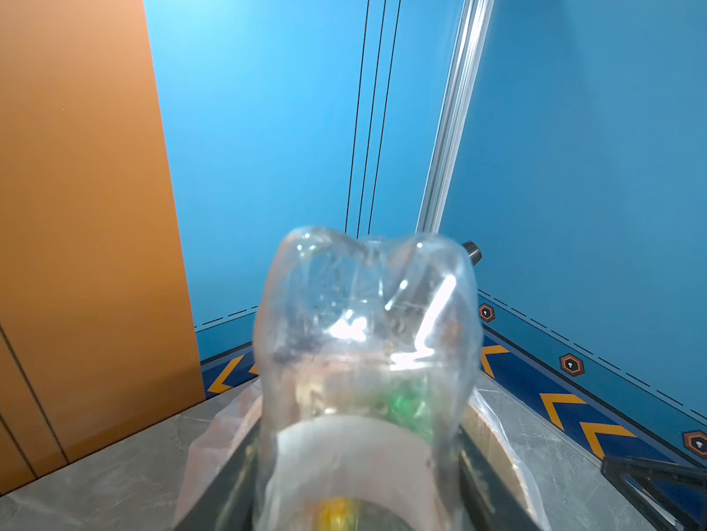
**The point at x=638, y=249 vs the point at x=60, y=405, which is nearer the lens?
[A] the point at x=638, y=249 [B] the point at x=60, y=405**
[B] the point at x=60, y=405

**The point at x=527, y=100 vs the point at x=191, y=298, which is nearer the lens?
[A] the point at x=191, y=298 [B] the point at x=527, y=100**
[A] the point at x=191, y=298

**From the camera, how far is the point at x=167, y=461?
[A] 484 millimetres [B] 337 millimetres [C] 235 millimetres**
[A] 484 millimetres

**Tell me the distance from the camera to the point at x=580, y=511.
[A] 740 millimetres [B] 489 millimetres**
[B] 489 millimetres

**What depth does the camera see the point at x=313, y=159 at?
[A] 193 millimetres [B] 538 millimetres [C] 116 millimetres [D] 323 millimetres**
[B] 538 millimetres

